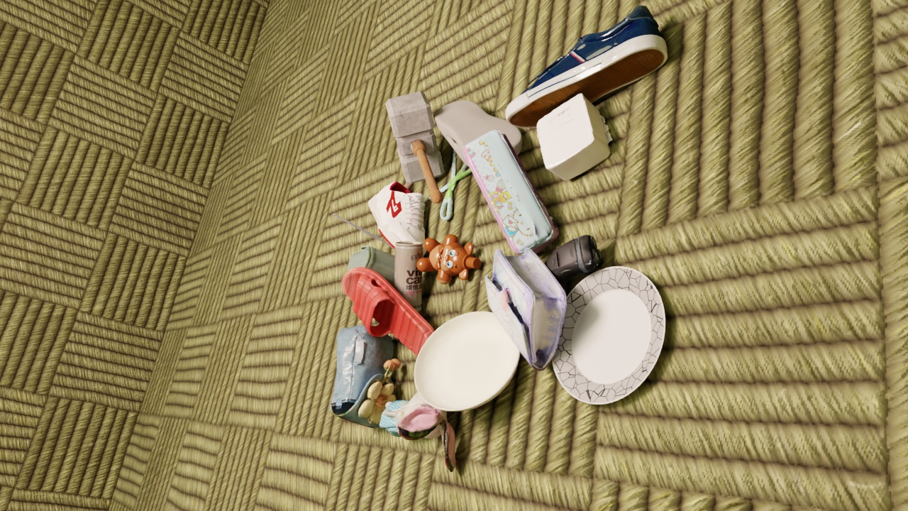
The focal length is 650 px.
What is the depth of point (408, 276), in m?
1.224
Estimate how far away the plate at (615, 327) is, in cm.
87.7
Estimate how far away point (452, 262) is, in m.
1.159
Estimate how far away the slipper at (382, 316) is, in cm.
121.0
